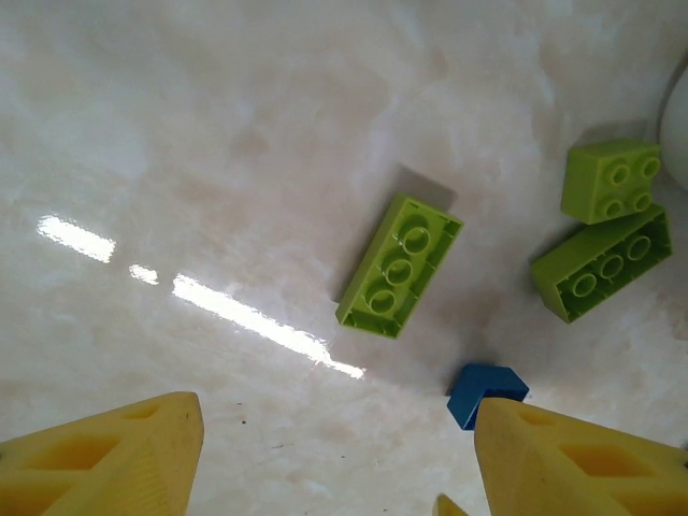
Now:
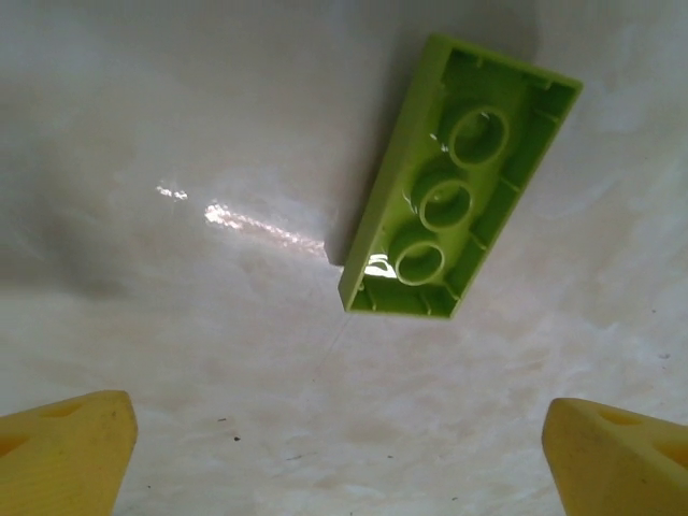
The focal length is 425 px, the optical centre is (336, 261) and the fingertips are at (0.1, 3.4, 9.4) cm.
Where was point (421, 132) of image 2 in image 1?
[390, 235]
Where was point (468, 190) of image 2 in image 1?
[410, 265]
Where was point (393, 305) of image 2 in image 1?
[365, 326]
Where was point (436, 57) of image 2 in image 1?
[400, 203]
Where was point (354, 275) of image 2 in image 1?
[347, 304]
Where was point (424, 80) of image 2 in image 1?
[393, 212]
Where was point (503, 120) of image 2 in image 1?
[428, 234]
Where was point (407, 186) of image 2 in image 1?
[380, 260]
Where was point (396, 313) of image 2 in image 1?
[366, 330]
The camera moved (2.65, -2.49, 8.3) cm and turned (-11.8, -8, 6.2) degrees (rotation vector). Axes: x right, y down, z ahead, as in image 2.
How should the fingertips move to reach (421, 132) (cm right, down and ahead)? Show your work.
In image 1: (390, 235)
Lens distortion: small
Corrected for the turn = (390, 235) rotated by (11.8, 8, -6.2) degrees = (447, 133)
Disparity in x = 447 - 421 = 26 px
Pixels from centre = 447 - 336 = 111 px
Depth = (focal length × move right - pixels from centre × move ahead) / disparity = (425 × 2.65 - 111 × 8.3) / 26 = (1126.25 - 921.3) / 26 = 204.95 / 26 = 7.9 cm
Right of the camera = (x - centre x) × depth / focal length = (421 - 336) × 7.9 / 425 = 1.6 cm
Down from the camera = (y - centre y) × depth / focal length = (132 - 261) × 7.9 / 425 = -2.4 cm
From the fingertips = (right, down, depth) - fingertips = (1.6, -2.4, 7.9) - (0.1, 3.4, 9.4) = (1.5, -5.8, -1.5) cm
Would the fingertips close on that exact spot? no
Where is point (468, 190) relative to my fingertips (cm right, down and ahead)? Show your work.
In image 1: (410, 265)
Lens distortion: small
Corrected for the turn = (410, 265) rotated by (11.8, 8, -6.2) degrees = (471, 163)
Disparity in y = 163 - 190 = -27 px
Pixels from centre = 163 - 261 = -98 px
Depth = (focal length × move down - pixels from centre × move ahead) / disparity = (425 × (-2.49) - (-98) × 8.3) / (-27) = (-1058.25 - (-813.4)) / (-27) = -244.85 / (-27) = 9.1 cm
Right of the camera = (x - centre x) × depth / focal length = (468 - 336) × 9.1 / 425 = 2.8 cm
Down from the camera = (y - centre y) × depth / focal length = (190 - 261) × 9.1 / 425 = -1.5 cm
From the fingertips = (right, down, depth) - fingertips = (2.8, -1.5, 9.1) - (0.1, 3.4, 9.4) = (2.7, -4.9, -0.3) cm
Would the fingertips close on that exact spot? no
